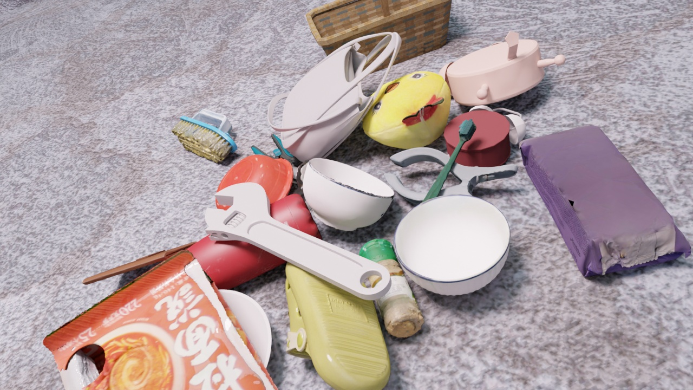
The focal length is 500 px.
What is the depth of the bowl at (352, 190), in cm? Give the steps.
Endpoints: (298, 172), (388, 208)
True size ≈ 12.0 cm
Apparent size = √((388 − 298)² + (208 − 172)²) = 97 px
Depth = focal length × true size ÷ apparent size = 500 × 12.0 ÷ 97 = 61.9 cm
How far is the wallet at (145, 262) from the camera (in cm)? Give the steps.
Endpoints: (82, 281), (192, 244)
True size ≈ 15.1 cm
Apparent size = √((192 − 82)² + (281 − 244)²) = 116 px
Depth = focal length × true size ÷ apparent size = 500 × 15.1 ÷ 116 = 65.1 cm
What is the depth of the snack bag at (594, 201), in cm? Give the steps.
Endpoints: (566, 130), (639, 266)
True size ≈ 16.9 cm
Apparent size = √((639 − 566)² + (266 − 130)²) = 154 px
Depth = focal length × true size ÷ apparent size = 500 × 16.9 ÷ 154 = 54.9 cm
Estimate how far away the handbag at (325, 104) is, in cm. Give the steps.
Endpoints: (278, 136), (400, 41)
True size ≈ 23.2 cm
Apparent size = √((400 − 278)² + (136 − 41)²) = 155 px
Depth = focal length × true size ÷ apparent size = 500 × 23.2 ÷ 155 = 74.8 cm
